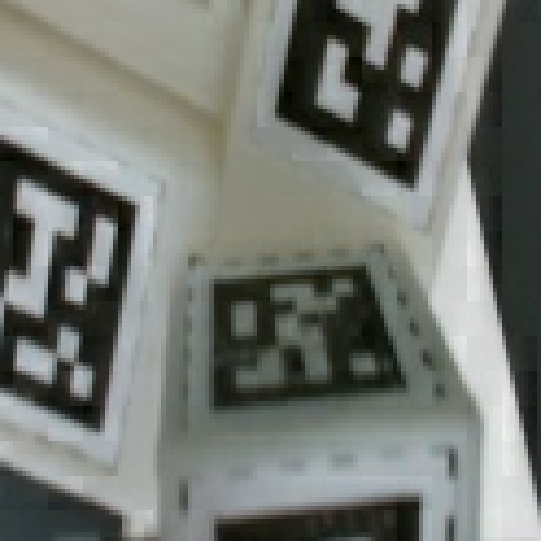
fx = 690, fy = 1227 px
1. Estimate the camera's range to the surface at (211,63). Answer in a sentence.
The surface at (211,63) sits about 10.1 centimetres away.
2. how far the surface at (93,455) from the surface at (2,486)
Answer in a sentence.
The distance is about 11.8 centimetres.
3. How far does the surface at (28,525) lie from the point of view of this shot? Tell me briefly.
Around 20.8 centimetres.
4. How much distance separates the camera from the surface at (464,281)? Tell me briefly.
Roughly 16.9 centimetres from the viewpoint.
5. How far back from the lens is the surface at (154,285)? Tell me briefly.
Around 9.7 centimetres.
6. how about the surface at (2,486), is it farther than 30 centimetres from the camera
no
7. Less than 5 centimetres between the lens and the surface at (93,455)?
no
8. How far off is the surface at (15,19) from whoever took this picture? Answer in a sentence.
The camera is 9.6 centimetres from the surface at (15,19).
